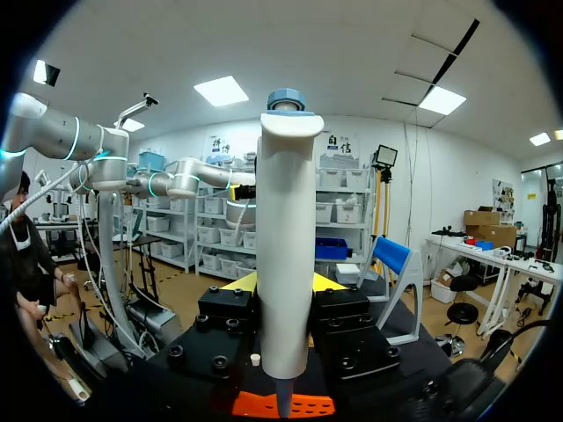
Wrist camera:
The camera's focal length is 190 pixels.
the surface at (318, 249) distance from viewpoint (feet) = 6.8
viewer distance to the surface at (411, 178) (feet) = 7.9
measured depth of the surface at (223, 112) (feet) = 8.9
